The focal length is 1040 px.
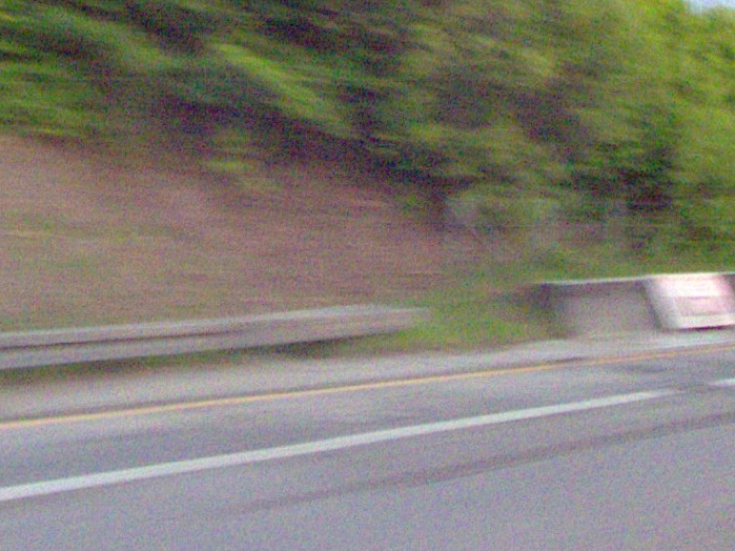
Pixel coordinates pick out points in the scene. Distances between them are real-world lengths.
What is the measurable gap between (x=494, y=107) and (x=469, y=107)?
2.40 ft

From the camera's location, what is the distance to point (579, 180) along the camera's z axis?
25388mm

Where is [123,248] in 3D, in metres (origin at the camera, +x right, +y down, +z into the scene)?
(-3.80, -0.40, 15.96)

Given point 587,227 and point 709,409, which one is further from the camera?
point 587,227

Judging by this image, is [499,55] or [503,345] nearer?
[503,345]

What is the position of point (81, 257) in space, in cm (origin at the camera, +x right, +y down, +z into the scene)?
(-426, -26, 1523)

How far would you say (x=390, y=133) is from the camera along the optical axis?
20.4 meters

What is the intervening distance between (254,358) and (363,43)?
442 inches

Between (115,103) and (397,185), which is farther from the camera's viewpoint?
(397,185)

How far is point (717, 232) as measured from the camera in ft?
79.4

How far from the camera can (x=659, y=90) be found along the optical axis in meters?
23.2

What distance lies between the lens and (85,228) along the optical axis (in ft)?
52.5

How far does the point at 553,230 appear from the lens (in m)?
24.3

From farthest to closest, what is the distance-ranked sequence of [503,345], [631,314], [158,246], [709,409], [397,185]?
[397,185], [631,314], [158,246], [503,345], [709,409]

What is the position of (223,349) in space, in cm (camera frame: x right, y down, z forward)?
(-175, 86, 1254)

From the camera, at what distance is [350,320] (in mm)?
13638

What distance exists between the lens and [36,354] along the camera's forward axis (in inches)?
382

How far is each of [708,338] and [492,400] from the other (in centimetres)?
852

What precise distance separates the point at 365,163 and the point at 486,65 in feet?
11.0

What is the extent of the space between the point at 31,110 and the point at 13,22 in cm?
156

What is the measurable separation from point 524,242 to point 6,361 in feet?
49.1

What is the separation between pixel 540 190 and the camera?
965 inches

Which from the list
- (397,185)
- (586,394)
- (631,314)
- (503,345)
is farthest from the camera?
(397,185)
